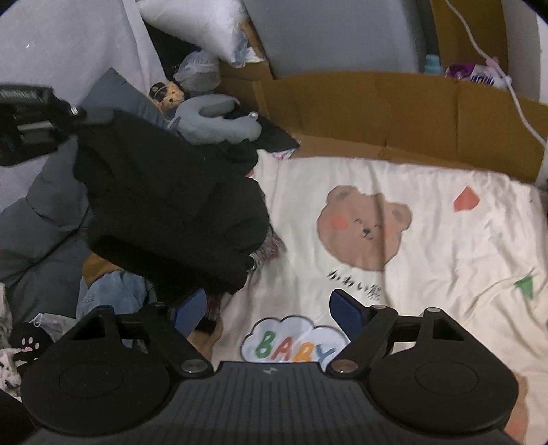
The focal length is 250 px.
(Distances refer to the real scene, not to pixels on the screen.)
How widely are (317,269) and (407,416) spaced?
0.420 meters

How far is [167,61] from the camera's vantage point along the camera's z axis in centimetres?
71.4

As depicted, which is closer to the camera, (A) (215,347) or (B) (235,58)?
(A) (215,347)

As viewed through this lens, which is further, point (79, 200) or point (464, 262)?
point (79, 200)

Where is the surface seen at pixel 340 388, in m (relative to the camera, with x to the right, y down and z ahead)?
(0.016, 0.037, 0.049)

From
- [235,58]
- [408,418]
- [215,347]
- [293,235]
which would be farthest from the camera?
[235,58]

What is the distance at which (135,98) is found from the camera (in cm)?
62.0

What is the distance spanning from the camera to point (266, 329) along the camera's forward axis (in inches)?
16.09

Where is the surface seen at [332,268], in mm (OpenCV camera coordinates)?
(113, 65, 443)

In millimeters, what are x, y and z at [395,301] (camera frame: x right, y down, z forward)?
(198, 109, 353)

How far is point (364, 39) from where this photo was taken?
1.487 ft

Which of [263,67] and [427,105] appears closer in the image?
[427,105]

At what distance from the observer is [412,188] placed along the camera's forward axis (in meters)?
0.486

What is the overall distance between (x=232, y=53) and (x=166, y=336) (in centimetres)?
79.1

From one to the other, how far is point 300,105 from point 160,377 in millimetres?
808

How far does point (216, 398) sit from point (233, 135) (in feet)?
2.348

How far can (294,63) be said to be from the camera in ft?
2.051

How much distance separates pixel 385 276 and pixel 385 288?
20 millimetres

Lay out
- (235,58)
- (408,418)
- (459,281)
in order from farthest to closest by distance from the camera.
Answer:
(235,58) → (459,281) → (408,418)

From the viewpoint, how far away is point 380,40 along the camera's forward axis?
0.430 m

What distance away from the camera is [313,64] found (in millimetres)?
596

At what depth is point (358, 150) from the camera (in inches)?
26.18

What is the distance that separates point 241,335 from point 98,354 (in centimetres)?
39.1
